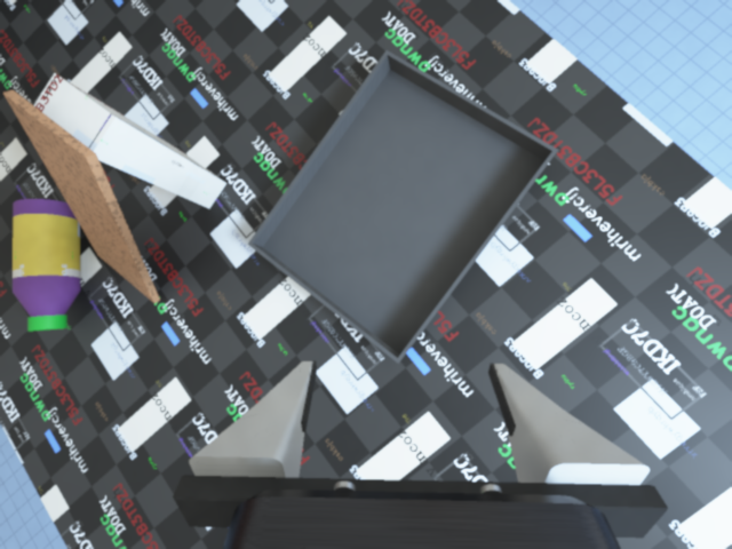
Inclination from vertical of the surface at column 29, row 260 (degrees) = 71
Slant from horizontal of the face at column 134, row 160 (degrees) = 90
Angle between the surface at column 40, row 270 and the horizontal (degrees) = 39
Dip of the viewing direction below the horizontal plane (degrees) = 78
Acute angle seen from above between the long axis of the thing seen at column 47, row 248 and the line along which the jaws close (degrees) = 84
